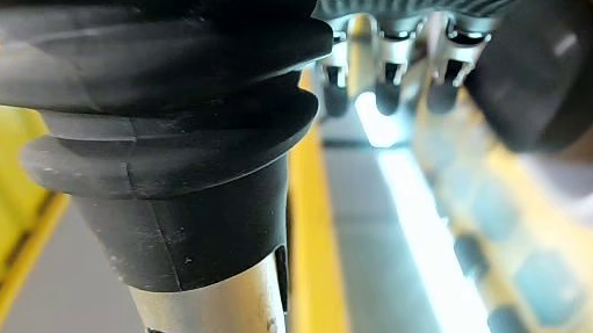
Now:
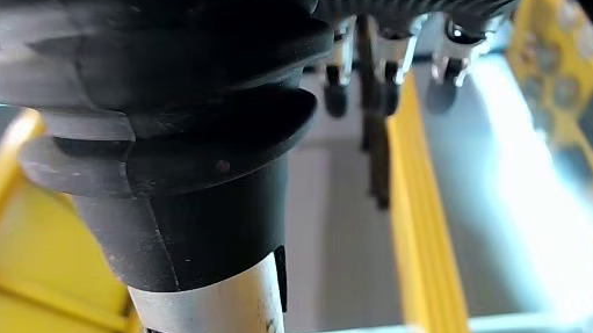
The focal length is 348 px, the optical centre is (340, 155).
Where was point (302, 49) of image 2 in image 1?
on the gripper
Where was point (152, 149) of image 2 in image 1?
on the gripper
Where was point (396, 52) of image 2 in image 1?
on the gripper
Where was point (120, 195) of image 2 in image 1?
on the gripper
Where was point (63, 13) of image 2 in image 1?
on the gripper
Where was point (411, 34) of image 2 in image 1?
on the gripper
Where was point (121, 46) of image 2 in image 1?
on the gripper
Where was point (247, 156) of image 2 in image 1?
on the gripper
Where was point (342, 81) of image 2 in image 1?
on the gripper
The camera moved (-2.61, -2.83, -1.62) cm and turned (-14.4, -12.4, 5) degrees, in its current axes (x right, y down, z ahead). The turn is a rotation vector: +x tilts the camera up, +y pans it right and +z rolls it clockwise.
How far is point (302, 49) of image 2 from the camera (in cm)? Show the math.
Match in image 1: it moves with the camera, so can't triangulate
Estimated depth ≈ 6.4 cm
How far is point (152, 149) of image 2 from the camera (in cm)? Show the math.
Match in image 1: it moves with the camera, so can't triangulate
Estimated depth ≈ 5.4 cm
